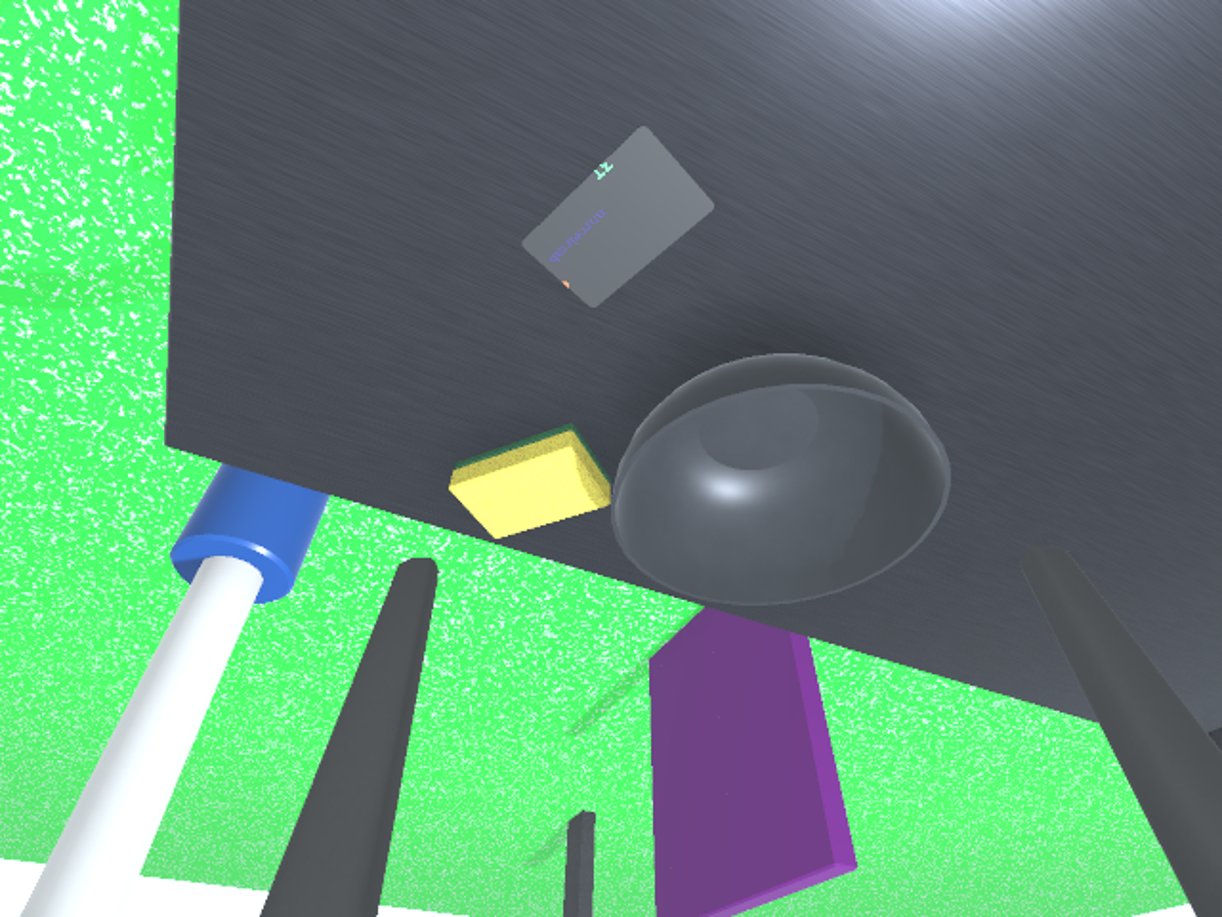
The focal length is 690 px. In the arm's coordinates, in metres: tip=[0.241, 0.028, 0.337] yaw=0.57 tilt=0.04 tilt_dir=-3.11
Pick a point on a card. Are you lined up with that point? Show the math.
Card: at (619, 218)
Spot straight below the gripper: (664, 72)
Error right in the image ≈ -0.020 m
Error up in the image ≈ -0.066 m
Image right, in the arm's axes = (cos(yaw), sin(yaw)) = (cos(0.57), sin(0.57)) = (0.842, 0.540)
Image up, in the arm's axes = (-sin(yaw), cos(yaw)) = (-0.540, 0.842)
Move = error right × image right + error up × image up = -0.020 × (0.842, 0.540) + (-0.066) × (-0.540, 0.842) = (0.019, -0.066) m
Target = tip + move = (0.241, 0.028) + (0.019, -0.066) = (0.260, -0.038) m
Length of the move = √(0.019² + (-0.066)²) = 0.069 m
Lined up (within 0.02 m)? 0.069 ≥ 0.02, so no
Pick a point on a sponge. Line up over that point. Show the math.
Sponge: at (531, 482)
Spot straight below the gripper: (664, 72)
Error right in the image ≈ -0.076 m
Error up in the image ≈ -0.234 m
Image right, in the arm's axes = (cos(yaw), sin(yaw)) = (cos(0.57), sin(0.57)) = (0.842, 0.540)
Image up, in the arm's axes = (-sin(yaw), cos(yaw)) = (-0.540, 0.842)
Move = error right × image right + error up × image up = -0.076 × (0.842, 0.540) + (-0.234) × (-0.540, 0.842) = (0.062, -0.238) m
Target = tip + move = (0.241, 0.028) + (0.062, -0.238) = (0.303, -0.210) m
Length of the move = √(0.062² + (-0.238)²) = 0.246 m
Lined up already (within 0.02 m)? 0.246 ≥ 0.02, so no
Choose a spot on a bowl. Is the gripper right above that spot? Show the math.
Bowl: at (778, 482)
Spot straight below the gripper: (664, 72)
Error right in the image ≈ 0.089 m
Error up in the image ≈ -0.251 m
Image right, in the arm's axes = (cos(yaw), sin(yaw)) = (cos(0.57), sin(0.57)) = (0.842, 0.540)
Image up, in the arm's axes = (-sin(yaw), cos(yaw)) = (-0.540, 0.842)
Move = error right × image right + error up × image up = 0.089 × (0.842, 0.540) + (-0.251) × (-0.540, 0.842) = (0.210, -0.163) m
Target = tip + move = (0.241, 0.028) + (0.210, -0.163) = (0.451, -0.135) m
Length of the move = √(0.210² + (-0.163)²) = 0.266 m
Lined up (within 0.02 m)? 0.266 ≥ 0.02, so no
